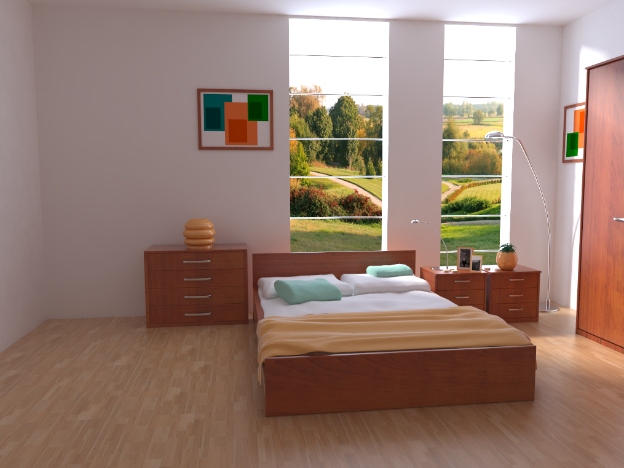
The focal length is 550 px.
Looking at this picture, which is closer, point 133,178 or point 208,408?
point 208,408

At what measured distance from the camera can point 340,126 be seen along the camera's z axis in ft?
22.8

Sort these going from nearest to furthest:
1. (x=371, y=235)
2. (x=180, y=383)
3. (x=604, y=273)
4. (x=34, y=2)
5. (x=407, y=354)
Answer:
(x=407, y=354) → (x=180, y=383) → (x=604, y=273) → (x=34, y=2) → (x=371, y=235)

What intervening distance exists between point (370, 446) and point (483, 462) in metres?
0.48

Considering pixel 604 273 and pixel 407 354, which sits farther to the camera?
pixel 604 273

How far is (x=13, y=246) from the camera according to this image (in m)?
3.99

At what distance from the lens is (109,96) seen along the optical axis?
4.56 meters

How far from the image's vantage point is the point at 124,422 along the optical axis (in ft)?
8.67

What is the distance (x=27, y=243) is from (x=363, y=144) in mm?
4151

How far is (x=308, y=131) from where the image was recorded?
689 centimetres

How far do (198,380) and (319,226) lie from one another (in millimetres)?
4020

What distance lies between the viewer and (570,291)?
16.4 ft

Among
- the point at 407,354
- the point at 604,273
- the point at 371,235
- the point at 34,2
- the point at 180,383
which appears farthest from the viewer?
the point at 371,235

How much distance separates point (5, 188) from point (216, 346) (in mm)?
1863

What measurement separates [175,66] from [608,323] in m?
3.90

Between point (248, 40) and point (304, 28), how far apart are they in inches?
91.4

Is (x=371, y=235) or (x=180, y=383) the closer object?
(x=180, y=383)

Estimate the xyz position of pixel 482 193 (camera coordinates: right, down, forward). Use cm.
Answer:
(218, -52, 694)

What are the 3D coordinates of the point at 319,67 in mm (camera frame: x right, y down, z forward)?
(93, -2082, 6837)

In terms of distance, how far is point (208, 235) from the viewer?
4.45 meters

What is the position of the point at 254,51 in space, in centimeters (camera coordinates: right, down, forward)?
(-50, -157, 468)

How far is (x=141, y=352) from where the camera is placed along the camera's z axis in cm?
375

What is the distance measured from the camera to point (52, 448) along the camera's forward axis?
2.39m
